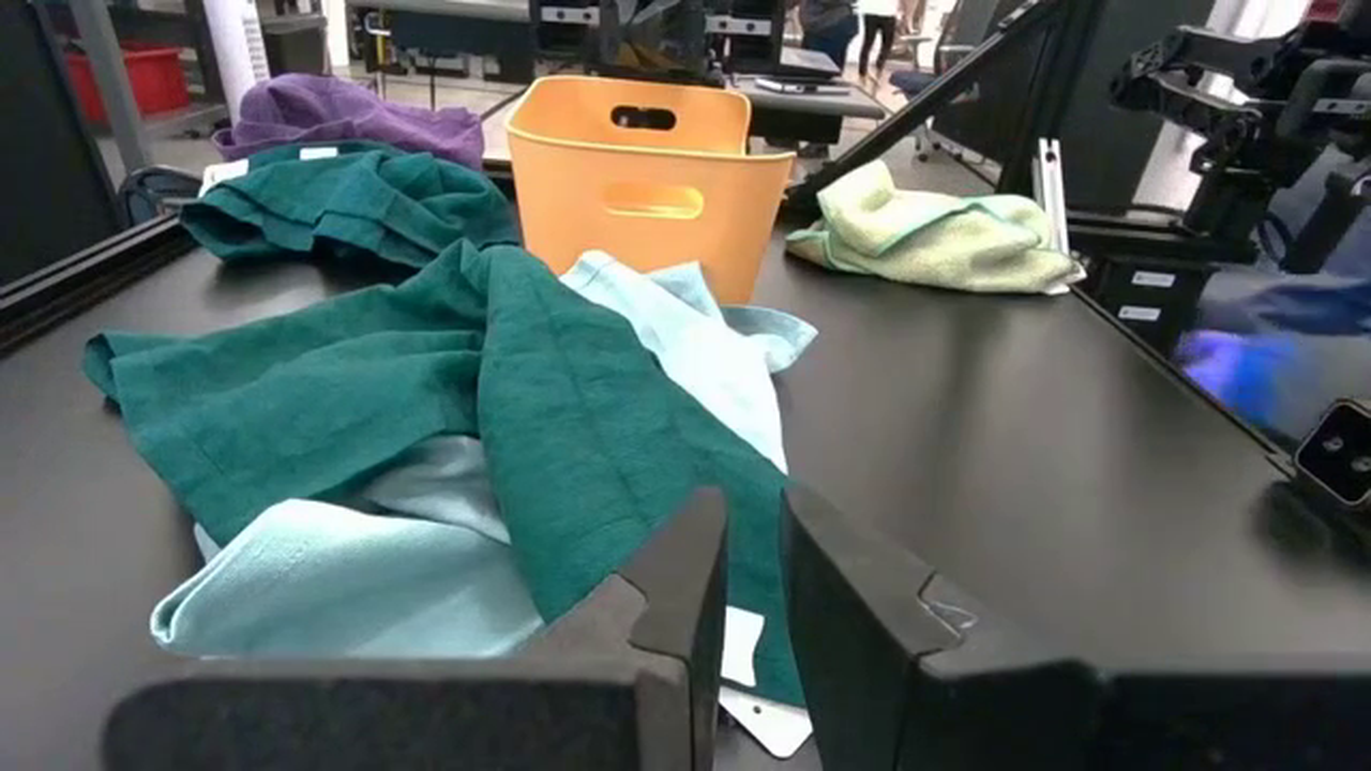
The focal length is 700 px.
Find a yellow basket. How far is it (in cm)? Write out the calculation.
Position in the image: (645, 185)
Opposite edges: (512, 158), (776, 205)
Apparent span = √((776 − 512)² + (205 − 158)²) = 268 px
Real span ≈ 16.3 cm
Distance from the camera = focal length × real span / apparent span = 700 × 16.3 / 268 = 42.6 cm
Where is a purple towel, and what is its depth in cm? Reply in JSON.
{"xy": [303, 108], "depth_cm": 59.0}
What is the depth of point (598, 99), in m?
0.625
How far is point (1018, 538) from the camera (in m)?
0.324
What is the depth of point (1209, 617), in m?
0.290
